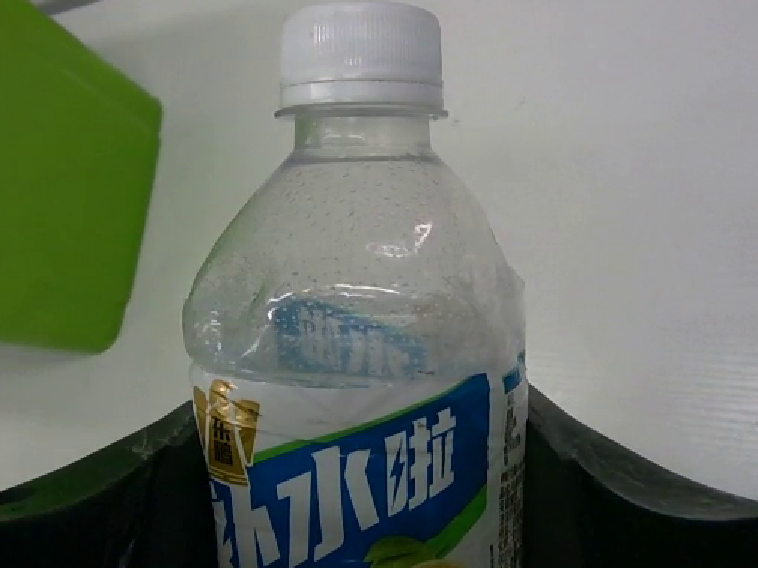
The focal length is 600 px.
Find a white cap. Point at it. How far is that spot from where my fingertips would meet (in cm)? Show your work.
Where the fingertips would meet: at (373, 381), depth ≈ 14.9 cm
White cap: at (346, 51), depth ≈ 10.4 cm
Ahead = object depth - fingertip depth = 10.4 - 14.9 = -4.5 cm
Right of the fingertips ≈ -0.3 cm
Down from the fingertips ≈ -6.3 cm
Total distance = sqrt(ahead^2 + right^2 + down^2) = sqrt((-4.5)^2 + (-0.3)^2 + (-6.3)^2) = 7.7 cm
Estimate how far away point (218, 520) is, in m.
0.10
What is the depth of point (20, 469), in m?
0.49
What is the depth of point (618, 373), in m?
0.32
